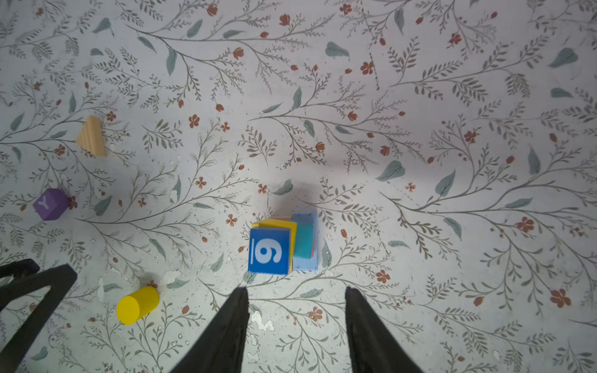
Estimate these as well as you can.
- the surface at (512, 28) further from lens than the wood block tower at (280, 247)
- Yes
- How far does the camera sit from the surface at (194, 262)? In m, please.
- Estimated at 0.27 meters.
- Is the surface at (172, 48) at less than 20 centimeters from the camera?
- No
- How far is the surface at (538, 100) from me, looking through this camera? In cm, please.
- Roughly 24 centimeters from the viewpoint.
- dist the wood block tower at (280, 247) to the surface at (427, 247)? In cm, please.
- Close to 18 centimeters.
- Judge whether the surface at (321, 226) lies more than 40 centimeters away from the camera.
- No
